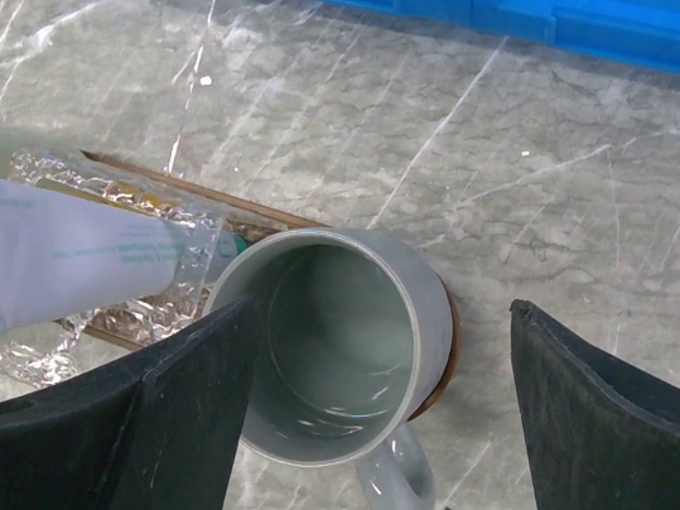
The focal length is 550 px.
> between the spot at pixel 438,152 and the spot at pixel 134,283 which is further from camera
spot at pixel 438,152
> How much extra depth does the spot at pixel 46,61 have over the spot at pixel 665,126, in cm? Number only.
9.6
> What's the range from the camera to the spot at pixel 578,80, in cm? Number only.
29.6
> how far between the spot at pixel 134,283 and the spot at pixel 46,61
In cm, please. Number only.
25.1
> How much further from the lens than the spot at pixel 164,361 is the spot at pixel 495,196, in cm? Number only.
20.6
